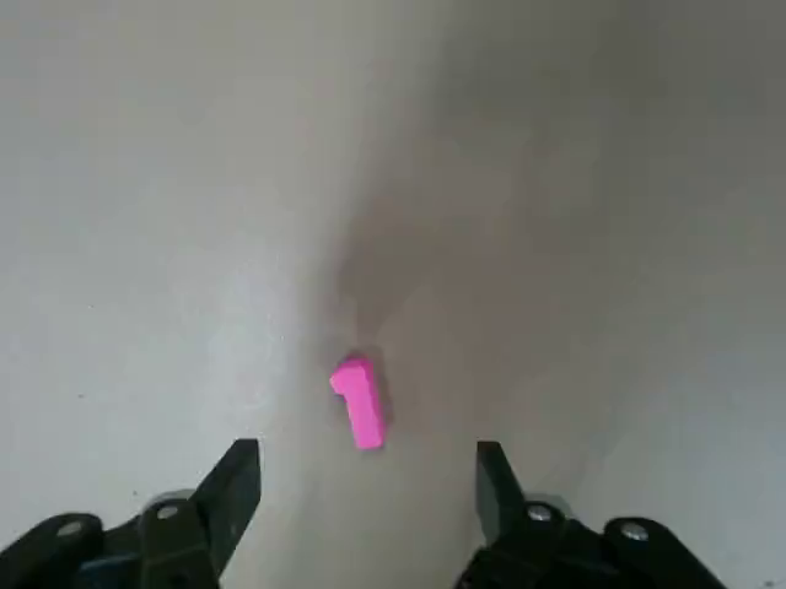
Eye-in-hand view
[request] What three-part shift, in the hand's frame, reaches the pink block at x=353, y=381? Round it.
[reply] left 0 inches, up 0 inches and forward 2 inches
